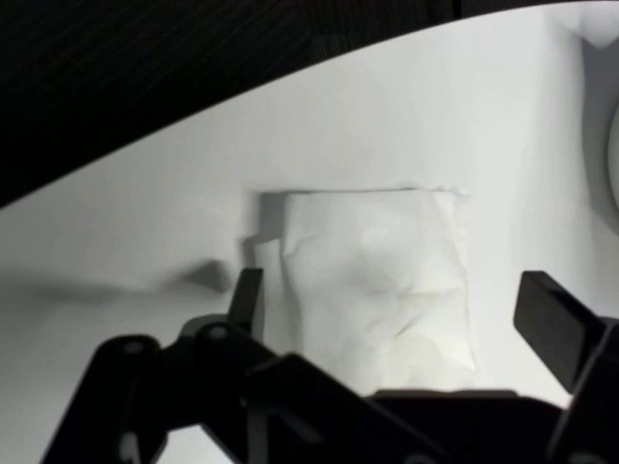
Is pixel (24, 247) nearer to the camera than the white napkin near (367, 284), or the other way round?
pixel (24, 247)
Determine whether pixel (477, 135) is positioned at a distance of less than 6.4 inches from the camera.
no
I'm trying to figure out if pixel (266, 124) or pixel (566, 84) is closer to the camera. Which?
pixel (266, 124)
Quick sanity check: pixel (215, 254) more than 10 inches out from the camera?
no
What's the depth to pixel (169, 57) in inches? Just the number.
34.0
